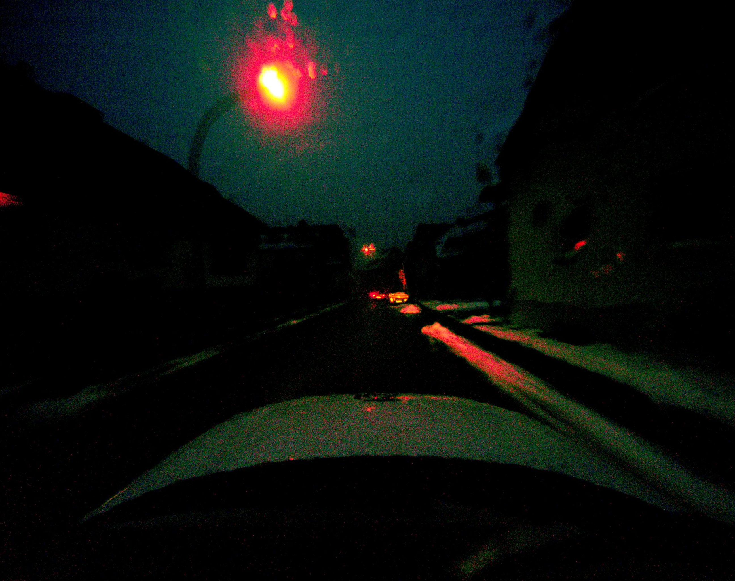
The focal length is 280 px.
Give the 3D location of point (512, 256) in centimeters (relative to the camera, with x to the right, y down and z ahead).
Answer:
(458, -104, 901)

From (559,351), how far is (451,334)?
304 centimetres

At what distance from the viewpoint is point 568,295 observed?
7031mm

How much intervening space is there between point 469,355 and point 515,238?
491cm

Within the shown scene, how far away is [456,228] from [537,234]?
75.4 ft

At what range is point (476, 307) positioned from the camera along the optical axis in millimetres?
16885

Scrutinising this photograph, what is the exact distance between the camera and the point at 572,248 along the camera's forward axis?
708cm

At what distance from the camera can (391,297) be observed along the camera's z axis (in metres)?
24.8

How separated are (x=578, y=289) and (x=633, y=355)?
7.23 feet

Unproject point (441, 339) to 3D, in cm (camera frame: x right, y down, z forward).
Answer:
(198, 145, 793)

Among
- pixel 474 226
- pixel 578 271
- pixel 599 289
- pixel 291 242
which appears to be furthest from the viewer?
pixel 291 242

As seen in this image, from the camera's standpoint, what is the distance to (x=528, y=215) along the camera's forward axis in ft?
27.0

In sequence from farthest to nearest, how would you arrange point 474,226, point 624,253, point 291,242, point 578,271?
point 291,242 → point 474,226 → point 578,271 → point 624,253

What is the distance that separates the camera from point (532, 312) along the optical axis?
8.29 m

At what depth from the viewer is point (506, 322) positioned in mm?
9606

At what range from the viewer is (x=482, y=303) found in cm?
1724

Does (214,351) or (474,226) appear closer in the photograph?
(214,351)

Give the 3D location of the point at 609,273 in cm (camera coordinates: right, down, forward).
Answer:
(516, -34, 599)

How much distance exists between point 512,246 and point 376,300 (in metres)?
25.2

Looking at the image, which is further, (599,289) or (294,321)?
(294,321)

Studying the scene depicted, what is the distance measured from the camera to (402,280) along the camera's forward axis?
1889 inches

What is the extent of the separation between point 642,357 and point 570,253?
309cm

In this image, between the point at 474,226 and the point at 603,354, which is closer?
the point at 603,354
